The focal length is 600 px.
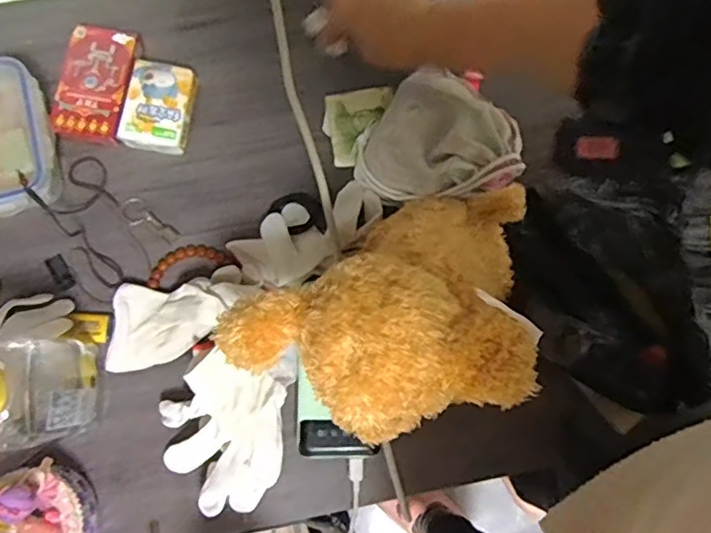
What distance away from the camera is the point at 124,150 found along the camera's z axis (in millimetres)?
555

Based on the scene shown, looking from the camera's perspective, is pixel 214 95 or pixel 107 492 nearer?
pixel 107 492

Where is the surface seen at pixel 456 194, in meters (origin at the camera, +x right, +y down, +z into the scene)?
(0.081, -0.058, 0.488)

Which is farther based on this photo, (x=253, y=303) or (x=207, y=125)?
(x=207, y=125)

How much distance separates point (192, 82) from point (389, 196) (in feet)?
0.687

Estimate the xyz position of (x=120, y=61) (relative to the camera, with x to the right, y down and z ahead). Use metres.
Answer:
(-0.213, -0.186, 0.546)

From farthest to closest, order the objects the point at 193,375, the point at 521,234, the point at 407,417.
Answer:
1. the point at 521,234
2. the point at 193,375
3. the point at 407,417

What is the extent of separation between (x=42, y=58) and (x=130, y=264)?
21.9cm

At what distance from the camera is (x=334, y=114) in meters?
0.544

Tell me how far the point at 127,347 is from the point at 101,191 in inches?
5.74

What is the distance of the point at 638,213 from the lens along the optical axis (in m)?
0.492

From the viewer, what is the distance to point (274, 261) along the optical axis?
0.514 m

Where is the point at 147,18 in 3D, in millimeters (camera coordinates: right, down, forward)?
(-200, -238, 580)

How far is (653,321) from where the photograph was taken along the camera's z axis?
1.608 ft

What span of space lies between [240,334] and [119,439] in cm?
22.9

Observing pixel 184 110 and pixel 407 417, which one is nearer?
pixel 407 417

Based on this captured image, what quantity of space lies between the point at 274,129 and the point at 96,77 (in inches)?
6.56

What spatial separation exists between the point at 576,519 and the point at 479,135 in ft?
0.940

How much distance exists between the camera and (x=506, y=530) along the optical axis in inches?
49.97

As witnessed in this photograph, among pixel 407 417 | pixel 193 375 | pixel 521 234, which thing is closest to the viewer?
pixel 407 417

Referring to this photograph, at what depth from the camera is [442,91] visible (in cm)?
49.7

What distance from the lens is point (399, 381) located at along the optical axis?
1.085 ft

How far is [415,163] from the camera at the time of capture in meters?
0.484
